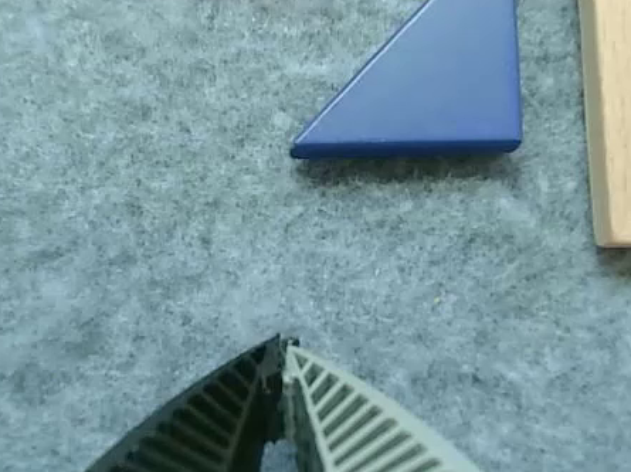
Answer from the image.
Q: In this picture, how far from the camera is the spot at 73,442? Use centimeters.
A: Close to 13.4 cm.
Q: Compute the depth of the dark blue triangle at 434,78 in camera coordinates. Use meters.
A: The dark blue triangle at 434,78 sits about 0.130 m away.
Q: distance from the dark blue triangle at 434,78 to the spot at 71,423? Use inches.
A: Somewhere around 4.1 in.
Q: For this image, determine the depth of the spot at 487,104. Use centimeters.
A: 12.8 cm or so.
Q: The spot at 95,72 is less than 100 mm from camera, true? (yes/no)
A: No.
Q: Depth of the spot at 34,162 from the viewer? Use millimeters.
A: About 144 mm from the camera.
